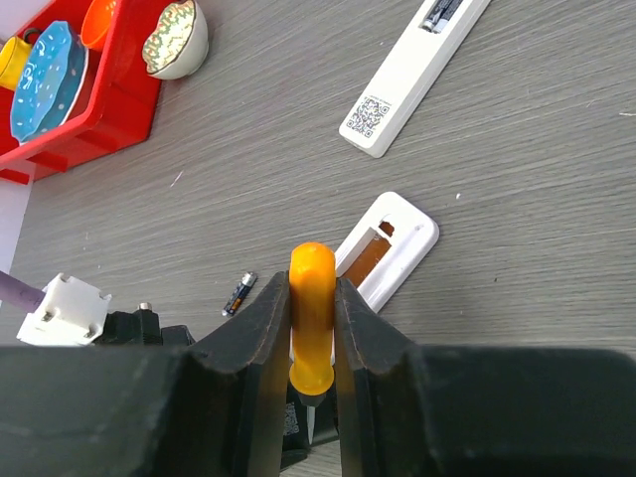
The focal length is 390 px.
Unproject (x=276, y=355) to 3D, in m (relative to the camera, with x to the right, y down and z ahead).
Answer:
(-0.008, 0.023, 0.075)

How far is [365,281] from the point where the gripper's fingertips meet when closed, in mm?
101

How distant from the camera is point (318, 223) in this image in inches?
11.89

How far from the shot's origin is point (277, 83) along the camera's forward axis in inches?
14.69

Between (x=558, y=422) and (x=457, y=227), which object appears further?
(x=457, y=227)

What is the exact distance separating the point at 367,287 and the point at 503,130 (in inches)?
5.08

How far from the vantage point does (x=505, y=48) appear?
0.253m

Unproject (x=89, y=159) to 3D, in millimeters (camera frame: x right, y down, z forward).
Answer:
(-330, -113, 554)

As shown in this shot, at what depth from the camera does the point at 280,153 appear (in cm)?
34.6

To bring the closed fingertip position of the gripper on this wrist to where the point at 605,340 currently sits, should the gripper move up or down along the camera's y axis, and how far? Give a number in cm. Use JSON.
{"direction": "down", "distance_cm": 3.1}

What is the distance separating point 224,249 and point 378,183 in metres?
0.157

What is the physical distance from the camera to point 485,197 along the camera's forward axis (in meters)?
0.236

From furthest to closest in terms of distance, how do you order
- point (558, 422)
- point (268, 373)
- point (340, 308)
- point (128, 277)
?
point (128, 277)
point (340, 308)
point (268, 373)
point (558, 422)

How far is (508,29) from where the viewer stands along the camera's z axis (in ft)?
0.837

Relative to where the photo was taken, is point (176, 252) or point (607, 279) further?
point (176, 252)

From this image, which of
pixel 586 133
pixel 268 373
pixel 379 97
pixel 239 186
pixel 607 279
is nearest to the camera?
pixel 268 373

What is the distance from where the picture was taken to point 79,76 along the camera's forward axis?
21.51 inches

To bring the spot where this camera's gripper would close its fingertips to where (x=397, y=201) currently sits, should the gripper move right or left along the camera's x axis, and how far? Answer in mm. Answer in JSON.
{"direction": "right", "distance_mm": 52}

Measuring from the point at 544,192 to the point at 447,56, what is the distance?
0.387 ft

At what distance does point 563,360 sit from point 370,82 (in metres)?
0.277

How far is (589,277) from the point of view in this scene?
0.643 ft

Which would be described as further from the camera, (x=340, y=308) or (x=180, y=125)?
(x=180, y=125)

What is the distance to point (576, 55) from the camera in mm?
227

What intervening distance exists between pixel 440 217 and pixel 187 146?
0.996 feet

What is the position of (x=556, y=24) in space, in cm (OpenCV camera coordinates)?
(14.7, -13.2, 23.8)

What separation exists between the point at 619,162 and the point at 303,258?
0.186 meters

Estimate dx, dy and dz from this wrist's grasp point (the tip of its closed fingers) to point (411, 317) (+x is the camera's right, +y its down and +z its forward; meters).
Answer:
(0.060, 0.031, 0.093)
